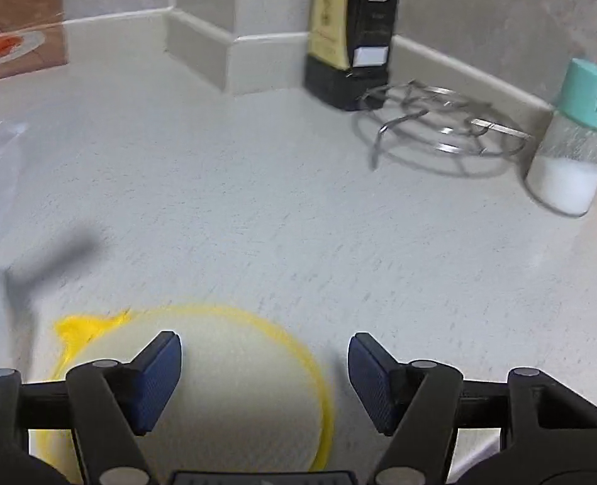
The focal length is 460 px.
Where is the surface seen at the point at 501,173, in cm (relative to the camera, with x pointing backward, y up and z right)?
(-38.0, 5.9, 17.7)

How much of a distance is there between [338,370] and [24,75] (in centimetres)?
52.1

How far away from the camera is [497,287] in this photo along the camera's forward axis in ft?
0.848

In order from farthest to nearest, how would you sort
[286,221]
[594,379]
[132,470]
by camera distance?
[286,221] > [594,379] > [132,470]

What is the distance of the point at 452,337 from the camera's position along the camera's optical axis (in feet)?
0.732

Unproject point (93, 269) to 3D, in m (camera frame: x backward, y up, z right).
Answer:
(-0.233, -0.015, -0.108)

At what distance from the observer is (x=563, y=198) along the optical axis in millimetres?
330

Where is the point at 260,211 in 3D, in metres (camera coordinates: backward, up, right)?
(-0.295, 0.020, -0.024)

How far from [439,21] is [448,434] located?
1.593ft

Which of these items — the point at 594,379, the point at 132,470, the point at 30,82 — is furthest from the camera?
the point at 30,82

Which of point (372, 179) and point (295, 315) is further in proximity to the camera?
point (372, 179)

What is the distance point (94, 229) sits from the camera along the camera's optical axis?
261 mm

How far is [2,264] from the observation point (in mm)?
225

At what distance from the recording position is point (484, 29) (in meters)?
0.410

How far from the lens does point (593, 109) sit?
0.287m

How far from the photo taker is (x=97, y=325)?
201 millimetres

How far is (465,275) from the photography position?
264 mm

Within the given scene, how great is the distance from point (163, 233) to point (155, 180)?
0.061m

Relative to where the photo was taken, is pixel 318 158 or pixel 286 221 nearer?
pixel 286 221

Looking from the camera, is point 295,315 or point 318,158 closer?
point 295,315

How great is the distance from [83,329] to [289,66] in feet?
1.198

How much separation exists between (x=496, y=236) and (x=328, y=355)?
16.2cm

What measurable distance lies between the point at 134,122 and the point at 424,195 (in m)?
0.251
